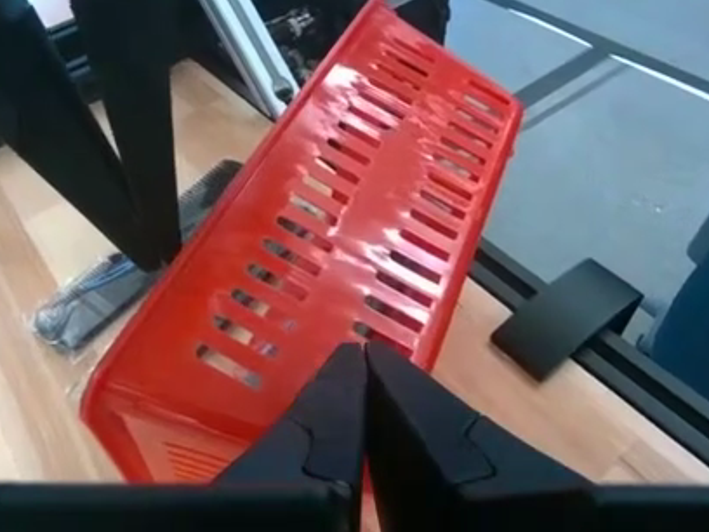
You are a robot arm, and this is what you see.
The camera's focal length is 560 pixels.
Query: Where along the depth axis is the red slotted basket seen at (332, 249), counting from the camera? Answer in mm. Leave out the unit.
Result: 125
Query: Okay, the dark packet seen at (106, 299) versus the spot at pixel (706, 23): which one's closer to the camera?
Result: dark packet seen at (106, 299)
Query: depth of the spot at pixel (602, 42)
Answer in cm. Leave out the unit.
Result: 187.6
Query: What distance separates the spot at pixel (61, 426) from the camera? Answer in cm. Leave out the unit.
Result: 20.6
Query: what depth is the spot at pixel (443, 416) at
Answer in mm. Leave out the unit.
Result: 74
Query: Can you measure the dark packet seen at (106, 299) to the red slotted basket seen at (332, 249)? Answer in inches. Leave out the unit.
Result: 6.2
